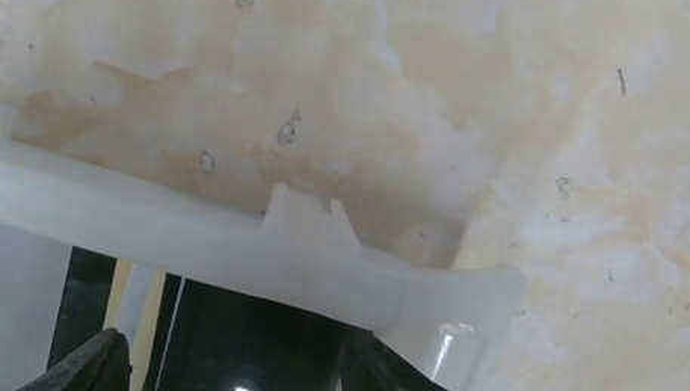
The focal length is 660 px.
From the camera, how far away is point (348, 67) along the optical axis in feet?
0.608

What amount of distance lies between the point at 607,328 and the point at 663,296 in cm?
1.8

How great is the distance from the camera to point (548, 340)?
0.201 meters

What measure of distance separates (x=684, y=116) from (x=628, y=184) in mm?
23

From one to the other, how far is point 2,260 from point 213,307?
0.218 ft

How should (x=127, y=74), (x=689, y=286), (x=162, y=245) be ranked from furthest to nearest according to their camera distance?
(x=689, y=286), (x=127, y=74), (x=162, y=245)

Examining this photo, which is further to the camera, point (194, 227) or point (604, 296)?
point (604, 296)

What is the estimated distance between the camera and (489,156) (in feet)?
0.630

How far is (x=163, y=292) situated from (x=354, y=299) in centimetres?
7.7

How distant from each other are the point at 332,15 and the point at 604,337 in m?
0.123

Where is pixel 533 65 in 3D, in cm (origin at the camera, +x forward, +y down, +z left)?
(18.9, -3.5, -5.0)

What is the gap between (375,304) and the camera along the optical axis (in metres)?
0.118

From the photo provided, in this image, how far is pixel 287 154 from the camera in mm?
187

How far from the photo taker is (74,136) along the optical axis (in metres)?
0.182

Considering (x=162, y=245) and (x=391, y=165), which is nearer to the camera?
(x=162, y=245)

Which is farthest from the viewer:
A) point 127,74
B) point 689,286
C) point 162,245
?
point 689,286

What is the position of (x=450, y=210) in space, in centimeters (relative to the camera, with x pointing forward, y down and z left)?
(19.3, 0.5, -2.9)

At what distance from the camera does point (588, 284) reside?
199 millimetres

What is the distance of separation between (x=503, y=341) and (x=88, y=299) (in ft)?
0.403

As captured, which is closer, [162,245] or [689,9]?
[162,245]

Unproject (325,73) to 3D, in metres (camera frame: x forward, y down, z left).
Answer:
(0.185, -0.034, 0.006)

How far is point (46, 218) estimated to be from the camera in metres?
0.107

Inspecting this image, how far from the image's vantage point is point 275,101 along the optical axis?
185 millimetres
